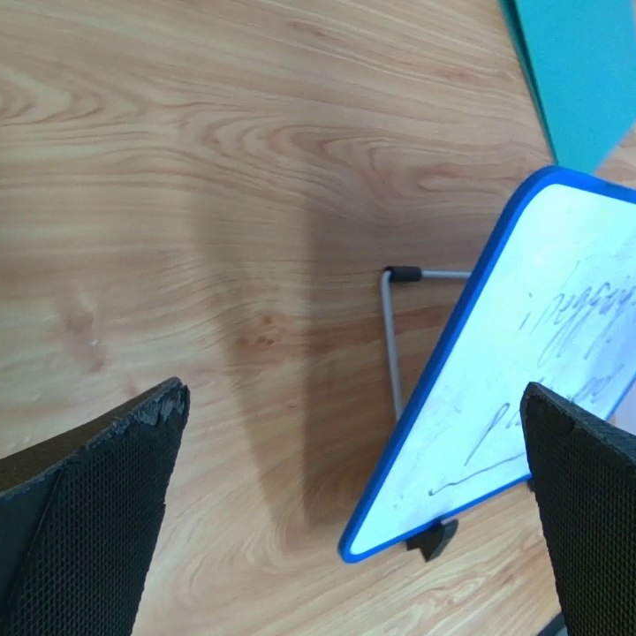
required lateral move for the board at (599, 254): right
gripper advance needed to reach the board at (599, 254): 12 centimetres
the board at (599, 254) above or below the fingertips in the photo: above
